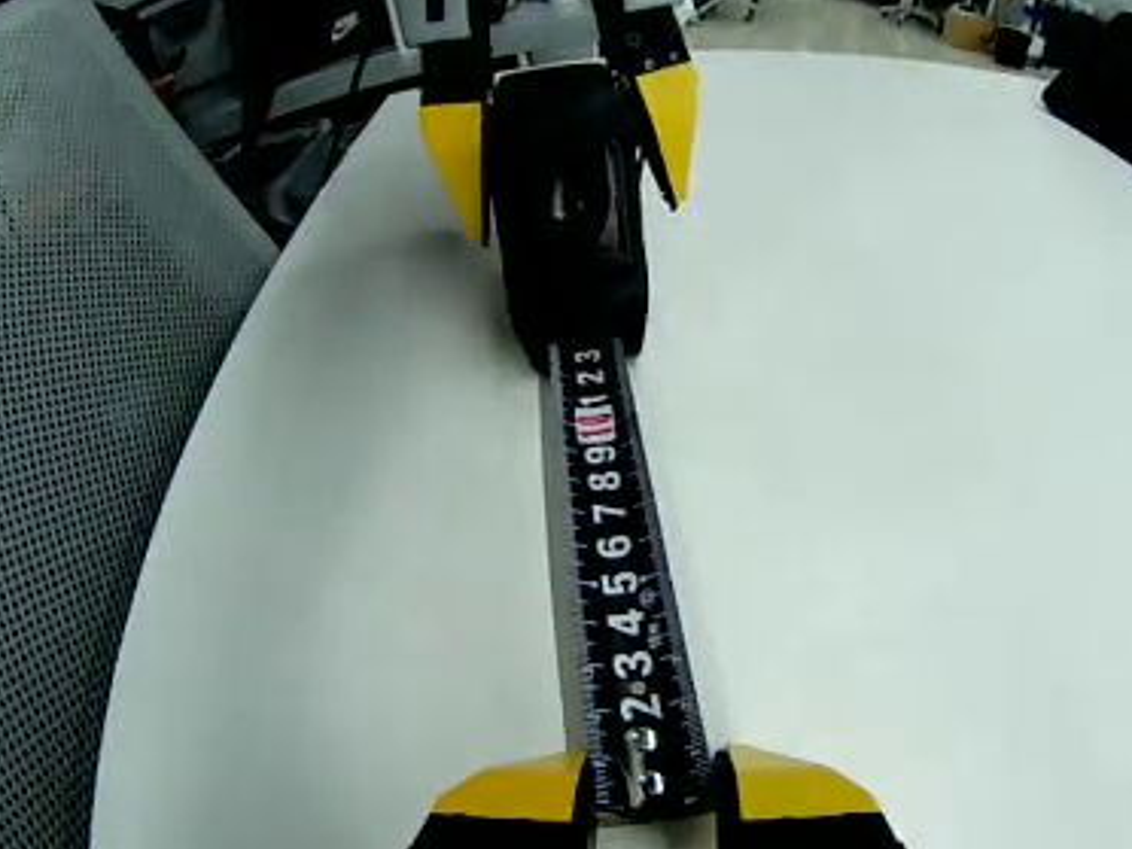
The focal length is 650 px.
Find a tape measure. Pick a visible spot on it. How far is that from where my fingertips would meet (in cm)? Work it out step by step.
Where the fingertips would meet: pixel (657, 748), depth ≈ 12.5 cm
Tape measure: pixel (649, 753), depth ≈ 11.8 cm
Forward = object depth - fingertip depth = 11.8 - 12.5 = -0.7 cm
Right of the fingertips ≈ -0.2 cm
Down from the fingertips ≈ -0.3 cm
Straight-line distance = sqrt(forward^2 + right^2 + down^2) = sqrt((-0.7)^2 + (-0.2)^2 + (-0.3)^2) = 0.8 cm
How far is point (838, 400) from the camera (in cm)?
19.4
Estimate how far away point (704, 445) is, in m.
0.184
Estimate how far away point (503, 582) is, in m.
0.156
